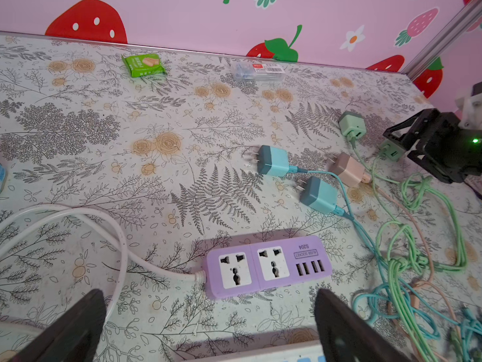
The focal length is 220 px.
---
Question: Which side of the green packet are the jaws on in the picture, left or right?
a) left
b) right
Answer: b)

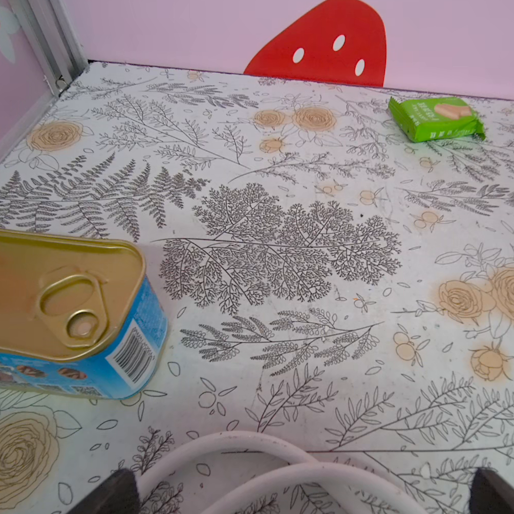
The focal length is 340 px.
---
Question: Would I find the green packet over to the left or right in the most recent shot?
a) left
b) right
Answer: b)

